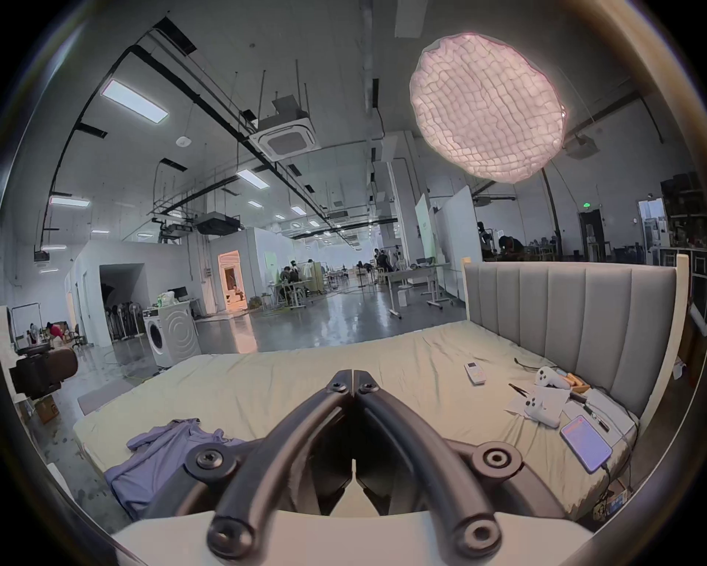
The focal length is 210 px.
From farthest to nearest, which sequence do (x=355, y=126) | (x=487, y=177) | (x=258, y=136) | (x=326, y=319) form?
(x=355, y=126) → (x=326, y=319) → (x=258, y=136) → (x=487, y=177)

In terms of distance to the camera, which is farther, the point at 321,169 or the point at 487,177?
the point at 321,169

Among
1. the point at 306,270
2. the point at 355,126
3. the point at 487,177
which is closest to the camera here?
the point at 487,177

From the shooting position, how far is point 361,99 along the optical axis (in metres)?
3.925

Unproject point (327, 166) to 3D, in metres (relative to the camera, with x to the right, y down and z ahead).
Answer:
(-0.969, -4.379, 7.036)

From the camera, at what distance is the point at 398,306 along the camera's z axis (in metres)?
4.048

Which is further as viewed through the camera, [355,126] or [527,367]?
[355,126]

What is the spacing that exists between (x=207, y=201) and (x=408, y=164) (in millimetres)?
7294

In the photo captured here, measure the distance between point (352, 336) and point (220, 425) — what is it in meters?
2.361

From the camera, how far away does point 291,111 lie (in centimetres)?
253.6

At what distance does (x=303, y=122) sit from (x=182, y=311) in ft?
10.784

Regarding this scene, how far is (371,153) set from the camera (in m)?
6.167

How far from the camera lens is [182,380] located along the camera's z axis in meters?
0.806

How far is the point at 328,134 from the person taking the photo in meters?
5.358

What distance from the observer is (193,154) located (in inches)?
163.81

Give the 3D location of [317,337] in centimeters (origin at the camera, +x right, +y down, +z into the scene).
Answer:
(-52.8, 80.5, 299.0)

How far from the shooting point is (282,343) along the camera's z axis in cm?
292.4

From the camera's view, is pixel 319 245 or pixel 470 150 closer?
pixel 470 150

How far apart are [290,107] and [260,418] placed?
5.837m

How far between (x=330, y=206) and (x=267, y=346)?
648.6 cm

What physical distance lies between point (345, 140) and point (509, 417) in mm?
7344

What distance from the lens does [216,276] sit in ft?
22.304

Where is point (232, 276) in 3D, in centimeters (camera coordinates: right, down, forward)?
(-454.9, -24.6, 698.3)
